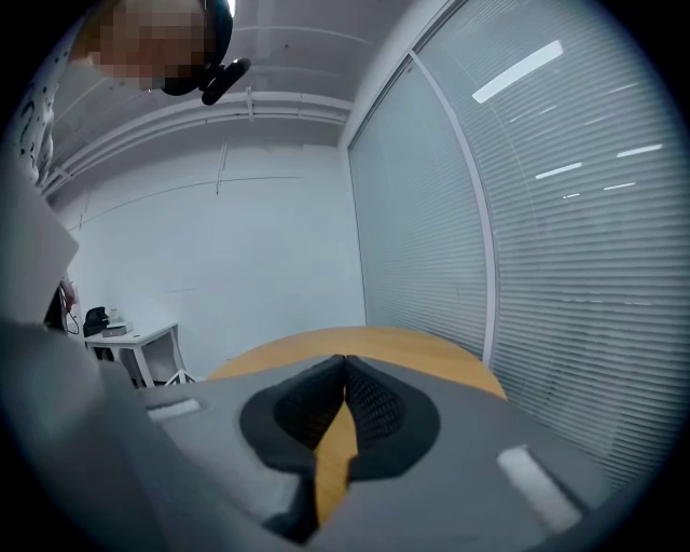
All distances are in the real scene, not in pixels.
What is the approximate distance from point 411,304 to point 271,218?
4.888 feet

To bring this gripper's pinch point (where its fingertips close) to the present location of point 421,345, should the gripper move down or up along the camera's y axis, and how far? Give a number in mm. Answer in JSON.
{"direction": "down", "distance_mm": 252}

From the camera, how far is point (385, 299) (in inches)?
46.08

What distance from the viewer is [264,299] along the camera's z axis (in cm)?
147.7

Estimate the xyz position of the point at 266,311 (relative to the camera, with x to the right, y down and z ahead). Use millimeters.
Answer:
(-773, 336, 1481)

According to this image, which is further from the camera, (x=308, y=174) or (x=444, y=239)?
(x=308, y=174)

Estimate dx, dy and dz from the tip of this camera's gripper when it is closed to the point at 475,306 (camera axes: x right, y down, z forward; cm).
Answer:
(52.6, 6.7, 43.6)

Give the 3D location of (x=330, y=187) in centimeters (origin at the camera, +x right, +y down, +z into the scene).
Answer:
(-17.5, -101.6, 169.9)

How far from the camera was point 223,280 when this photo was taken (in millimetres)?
1353

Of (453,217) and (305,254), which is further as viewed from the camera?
(305,254)

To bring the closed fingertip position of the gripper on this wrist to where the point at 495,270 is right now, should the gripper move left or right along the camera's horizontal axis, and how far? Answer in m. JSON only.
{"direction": "right", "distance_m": 0.532}

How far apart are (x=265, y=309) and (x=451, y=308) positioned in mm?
1515

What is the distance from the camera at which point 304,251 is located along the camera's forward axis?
1601mm

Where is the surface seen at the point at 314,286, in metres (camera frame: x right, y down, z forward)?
(-0.320, 0.097, 1.622)

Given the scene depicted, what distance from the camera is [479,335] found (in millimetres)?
525

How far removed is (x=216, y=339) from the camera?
131.0cm

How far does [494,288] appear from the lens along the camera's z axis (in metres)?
0.457

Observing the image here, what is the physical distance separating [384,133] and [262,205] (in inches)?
50.78

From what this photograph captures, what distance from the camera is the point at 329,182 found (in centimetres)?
169.6

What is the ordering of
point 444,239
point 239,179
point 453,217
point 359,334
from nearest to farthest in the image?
point 453,217, point 444,239, point 359,334, point 239,179

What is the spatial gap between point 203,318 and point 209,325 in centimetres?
9.2

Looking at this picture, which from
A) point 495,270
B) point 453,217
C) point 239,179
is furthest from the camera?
point 239,179

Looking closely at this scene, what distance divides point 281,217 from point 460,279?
62.86 inches

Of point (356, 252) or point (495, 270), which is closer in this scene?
point (495, 270)

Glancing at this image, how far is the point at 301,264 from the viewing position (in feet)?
5.216

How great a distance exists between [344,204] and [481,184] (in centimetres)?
143.6

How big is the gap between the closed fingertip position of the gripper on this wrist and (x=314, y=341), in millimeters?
782
